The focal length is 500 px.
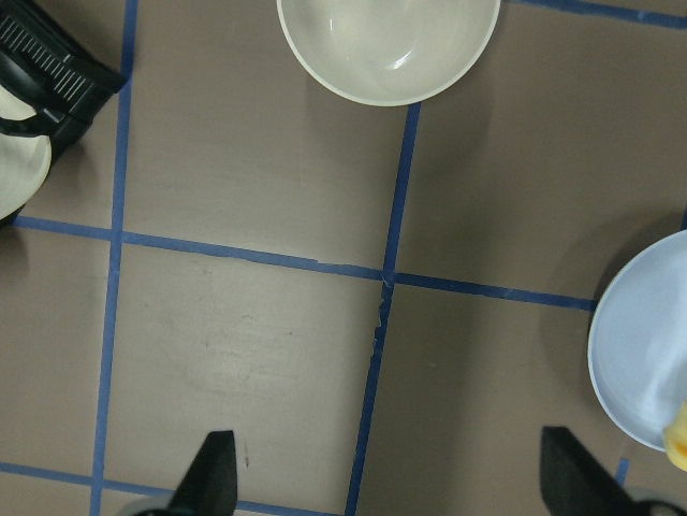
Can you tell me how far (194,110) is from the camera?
16.39 inches

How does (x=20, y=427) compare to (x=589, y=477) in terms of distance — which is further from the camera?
(x=20, y=427)

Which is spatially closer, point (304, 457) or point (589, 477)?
point (589, 477)

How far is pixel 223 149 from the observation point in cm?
42.1

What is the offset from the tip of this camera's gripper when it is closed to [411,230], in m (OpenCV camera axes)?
(0.044, -0.083, 0.268)

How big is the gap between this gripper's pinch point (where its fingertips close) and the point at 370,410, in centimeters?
30.4

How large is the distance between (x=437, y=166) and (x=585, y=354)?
21.4 centimetres

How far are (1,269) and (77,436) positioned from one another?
168 mm

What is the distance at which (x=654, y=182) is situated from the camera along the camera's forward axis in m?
0.417

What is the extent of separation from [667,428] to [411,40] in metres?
0.399

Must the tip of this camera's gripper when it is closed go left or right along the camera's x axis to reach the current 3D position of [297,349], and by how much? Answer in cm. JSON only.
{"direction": "left", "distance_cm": 5.6}

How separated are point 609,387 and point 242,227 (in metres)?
0.350

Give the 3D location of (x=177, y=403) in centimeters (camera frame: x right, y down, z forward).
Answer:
(-15.5, 13.2, 45.7)

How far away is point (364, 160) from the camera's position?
1.376 ft

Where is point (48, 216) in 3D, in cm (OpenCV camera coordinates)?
(-25.9, -3.8, 43.3)

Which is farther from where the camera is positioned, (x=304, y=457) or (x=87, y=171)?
(x=304, y=457)

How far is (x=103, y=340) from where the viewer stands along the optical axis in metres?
0.449

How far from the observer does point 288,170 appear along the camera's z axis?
0.422 metres

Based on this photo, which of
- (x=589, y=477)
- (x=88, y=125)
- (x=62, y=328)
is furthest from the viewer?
(x=62, y=328)

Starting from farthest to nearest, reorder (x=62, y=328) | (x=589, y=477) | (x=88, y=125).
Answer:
(x=62, y=328) → (x=88, y=125) → (x=589, y=477)

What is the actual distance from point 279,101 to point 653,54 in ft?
1.003

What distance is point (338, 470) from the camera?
1.522 ft

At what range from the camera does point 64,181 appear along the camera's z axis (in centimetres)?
42.8

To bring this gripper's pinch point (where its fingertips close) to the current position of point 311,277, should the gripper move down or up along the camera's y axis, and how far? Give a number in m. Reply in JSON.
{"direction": "up", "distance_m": 0.042}

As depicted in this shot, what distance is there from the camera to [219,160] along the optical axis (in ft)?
1.386

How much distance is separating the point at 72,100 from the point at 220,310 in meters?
0.208

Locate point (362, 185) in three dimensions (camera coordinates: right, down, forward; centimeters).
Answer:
(1.4, -6.3, 42.3)
